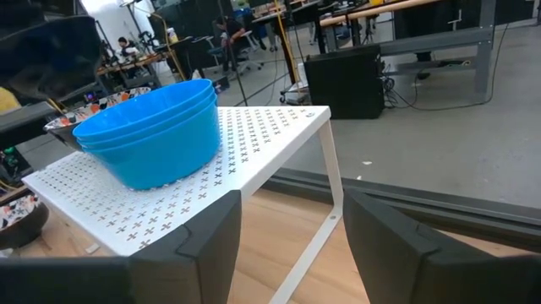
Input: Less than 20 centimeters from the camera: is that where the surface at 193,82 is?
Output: No.
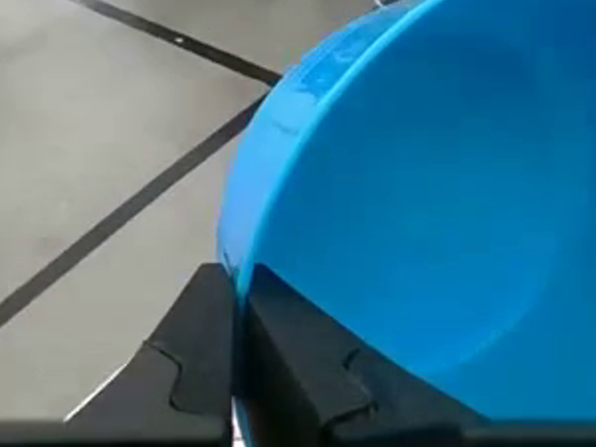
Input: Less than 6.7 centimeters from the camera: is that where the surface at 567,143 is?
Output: No.
